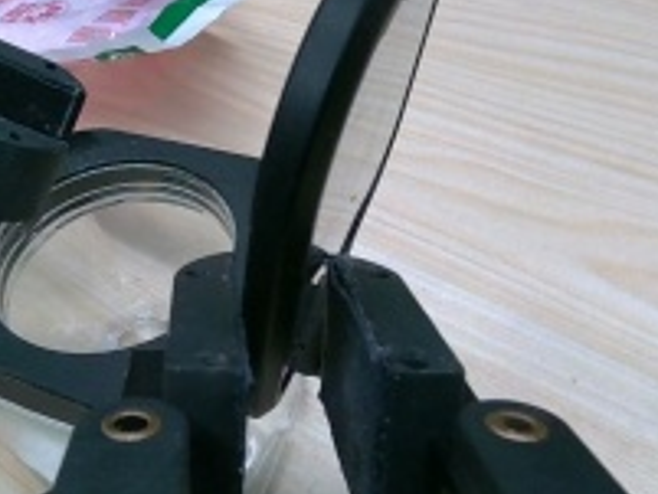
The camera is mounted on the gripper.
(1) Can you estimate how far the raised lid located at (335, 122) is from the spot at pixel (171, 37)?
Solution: Just about 20.0 centimetres.
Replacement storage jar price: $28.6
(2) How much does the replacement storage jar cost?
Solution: It costs $28.6.
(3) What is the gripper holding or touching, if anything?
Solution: The gripper has its black fingers around the lower edge of an upright, black-edged lid-like piece.
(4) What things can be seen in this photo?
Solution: There is a clear container with a black rim and round opening, an upright black-edged lid, black gripper parts, a pink, white and green plastic package, and a light wood-grain surface.
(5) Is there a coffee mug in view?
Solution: No, there is no coffee mug in view.
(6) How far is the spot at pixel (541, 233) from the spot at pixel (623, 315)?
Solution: Best guess: 4.0 centimetres.
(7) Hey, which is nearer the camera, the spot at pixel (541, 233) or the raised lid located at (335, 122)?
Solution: Should be the raised lid located at (335, 122).
